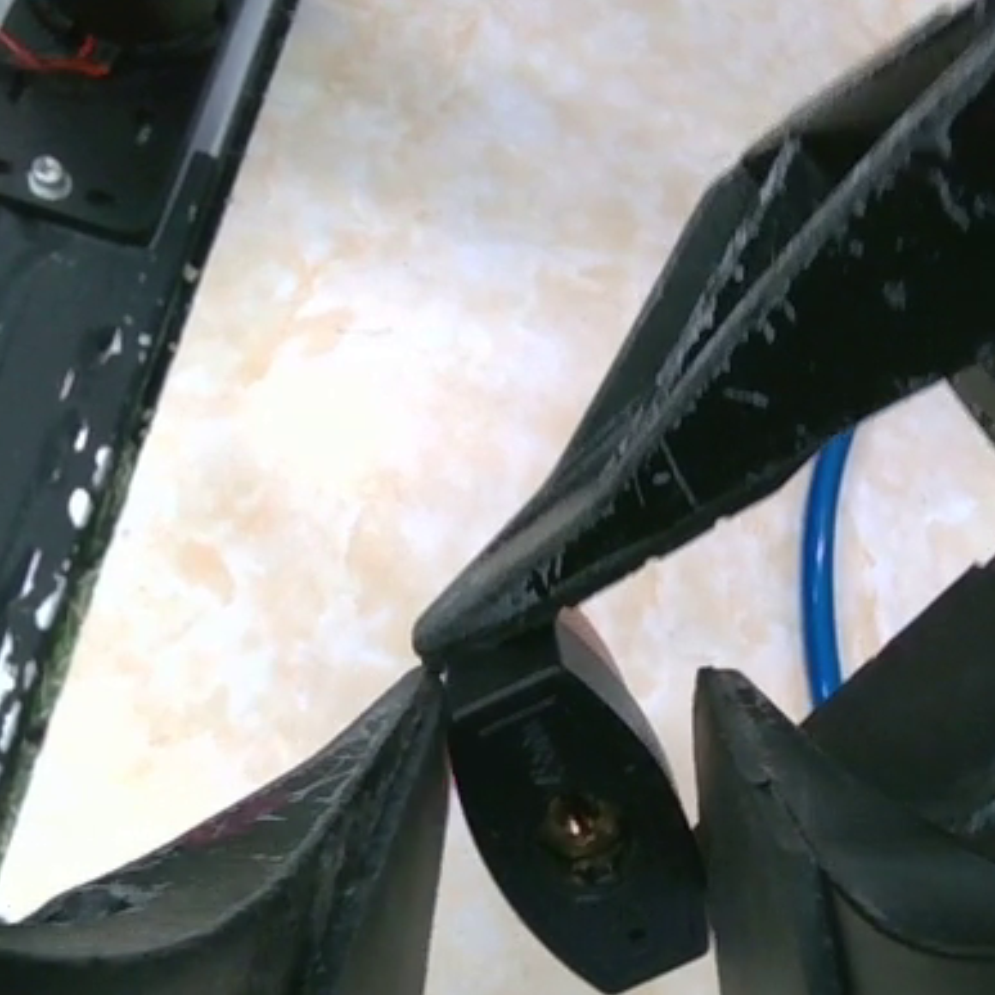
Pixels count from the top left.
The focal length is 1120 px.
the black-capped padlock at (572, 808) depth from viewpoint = 0.13m
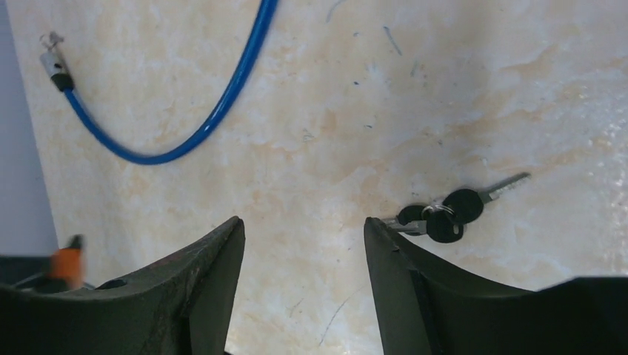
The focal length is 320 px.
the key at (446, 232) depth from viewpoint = 0.22m
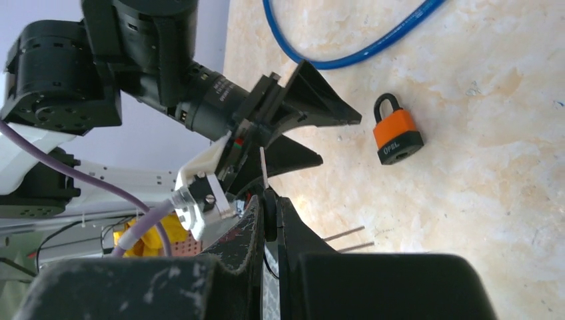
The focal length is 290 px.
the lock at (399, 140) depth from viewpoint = 0.28m
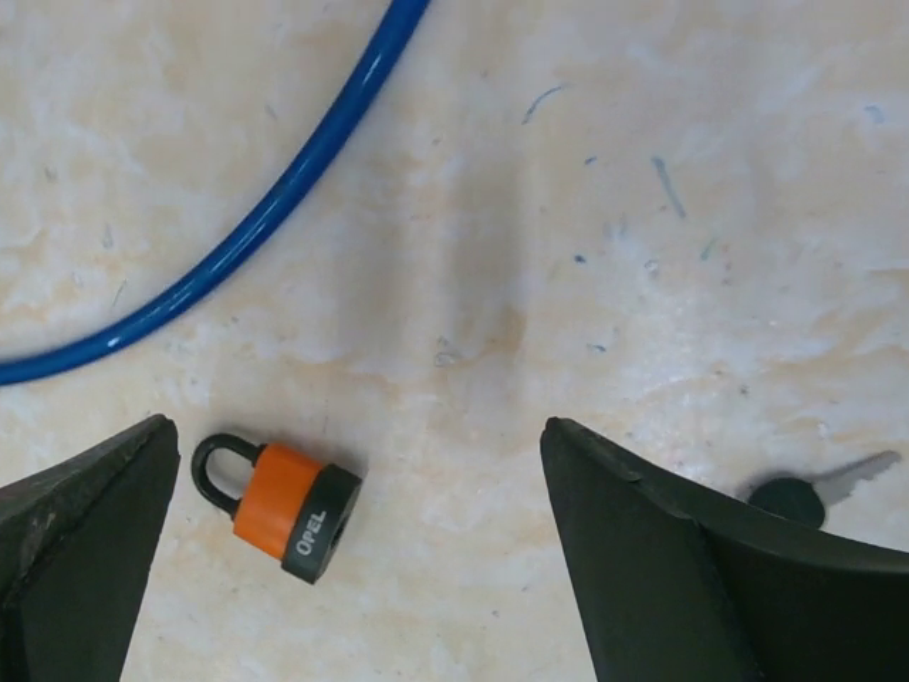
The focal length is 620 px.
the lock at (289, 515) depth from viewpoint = 0.24m
